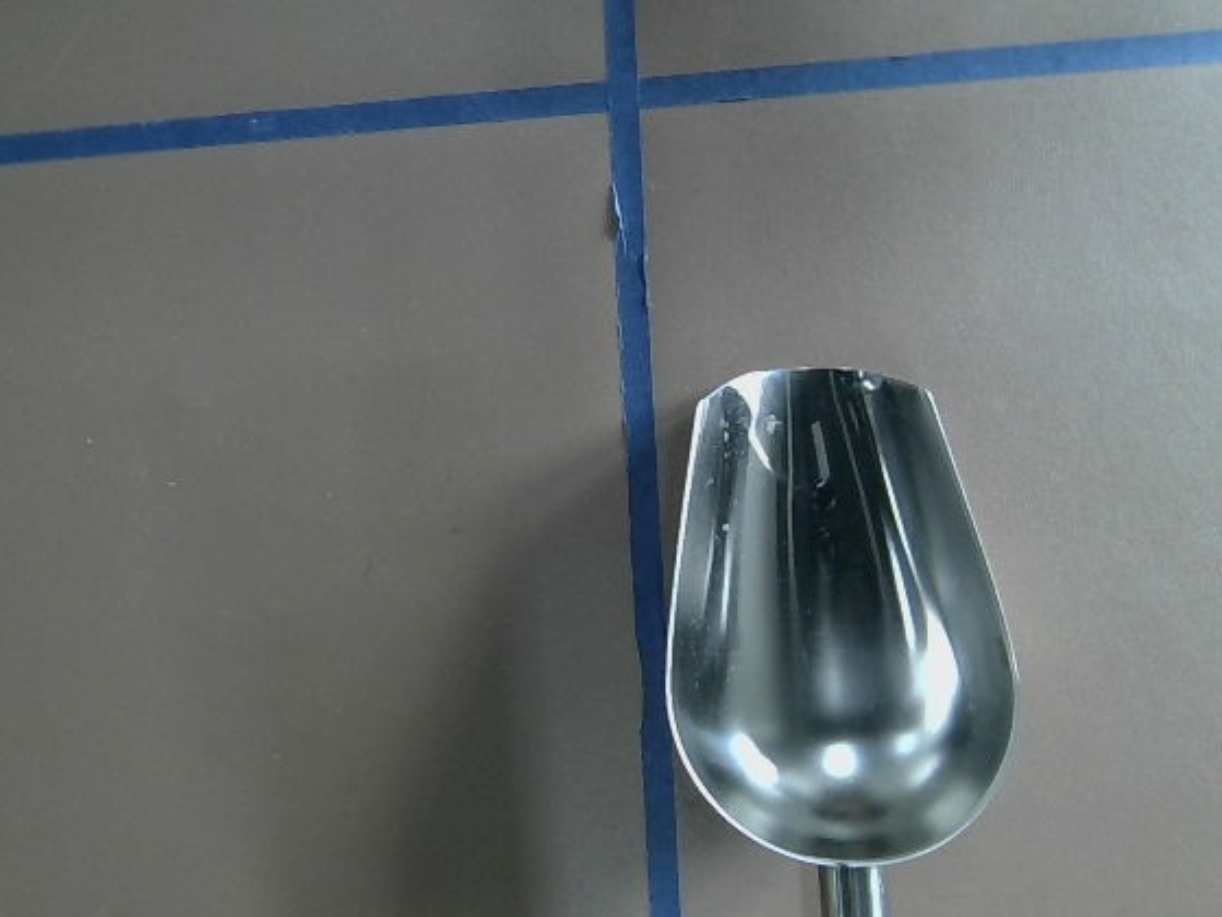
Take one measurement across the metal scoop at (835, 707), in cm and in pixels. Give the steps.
Real size ~ 9.6 cm
Edge pixels: (666, 696), (1014, 719)
Size in pixels = sqrt((1014 - 666)**2 + (719 - 696)**2) = 349 px
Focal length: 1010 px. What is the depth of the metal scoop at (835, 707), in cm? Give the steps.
Distance from the camera = focal length * real size / size in pixels = 1010 * 9.6 / 349 = 27.8 cm
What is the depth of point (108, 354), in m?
0.339
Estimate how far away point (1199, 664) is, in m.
0.315
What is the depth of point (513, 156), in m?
0.328
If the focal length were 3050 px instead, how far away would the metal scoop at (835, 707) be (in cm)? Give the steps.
Distance from the camera = focal length * real size / size in pixels = 3050 * 9.6 / 349 = 83.9 cm
